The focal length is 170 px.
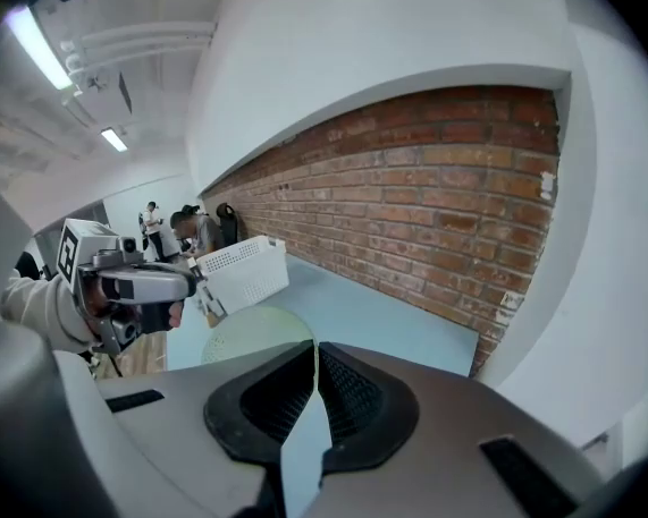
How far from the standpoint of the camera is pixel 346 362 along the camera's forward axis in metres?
0.081

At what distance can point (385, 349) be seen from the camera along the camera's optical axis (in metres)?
0.453

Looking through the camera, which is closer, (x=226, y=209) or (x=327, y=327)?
(x=327, y=327)

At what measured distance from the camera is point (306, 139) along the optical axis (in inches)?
26.83

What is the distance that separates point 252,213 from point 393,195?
1.276m

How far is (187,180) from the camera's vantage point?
3470 mm

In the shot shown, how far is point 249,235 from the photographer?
5.575ft

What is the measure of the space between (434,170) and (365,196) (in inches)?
9.75

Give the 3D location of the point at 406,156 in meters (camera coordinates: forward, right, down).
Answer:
(0.439, 0.247, -0.301)

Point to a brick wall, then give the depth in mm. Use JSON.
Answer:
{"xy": [430, 193], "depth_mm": 433}

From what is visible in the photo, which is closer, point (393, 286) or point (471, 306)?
point (471, 306)

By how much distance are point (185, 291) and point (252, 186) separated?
134.0cm

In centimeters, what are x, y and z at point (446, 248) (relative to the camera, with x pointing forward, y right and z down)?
(45.2, 36.5, -3.0)

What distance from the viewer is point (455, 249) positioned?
43.3 cm

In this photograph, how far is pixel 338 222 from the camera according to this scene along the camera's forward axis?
0.737 meters

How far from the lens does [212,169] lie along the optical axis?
1.538 metres

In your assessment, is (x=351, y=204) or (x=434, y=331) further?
(x=351, y=204)

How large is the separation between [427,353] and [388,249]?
1.185ft
